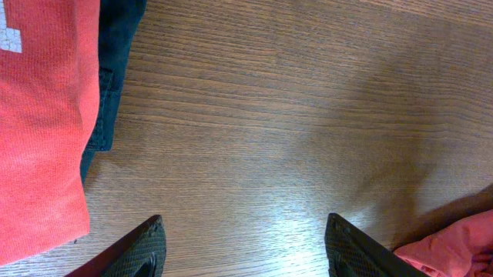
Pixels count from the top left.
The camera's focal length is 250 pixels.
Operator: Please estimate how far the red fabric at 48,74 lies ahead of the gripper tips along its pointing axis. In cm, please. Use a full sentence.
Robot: For the fingertips to be even with the red fabric at 48,74, the arm must advance 2.0 cm.
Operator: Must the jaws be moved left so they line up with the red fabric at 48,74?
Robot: Yes.
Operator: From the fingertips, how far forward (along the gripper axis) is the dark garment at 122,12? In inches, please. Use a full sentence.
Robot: The fingertips would come level with the dark garment at 122,12 after a forward move of 3.1 in.
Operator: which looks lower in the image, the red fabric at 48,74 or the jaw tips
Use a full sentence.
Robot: The jaw tips are lower in the image.
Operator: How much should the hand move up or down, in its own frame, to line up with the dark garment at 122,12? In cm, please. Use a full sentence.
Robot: The TCP, moving up or down in the gripper's frame to center on the dark garment at 122,12, needs to go 7.5 cm up.
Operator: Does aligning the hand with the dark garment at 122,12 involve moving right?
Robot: No.
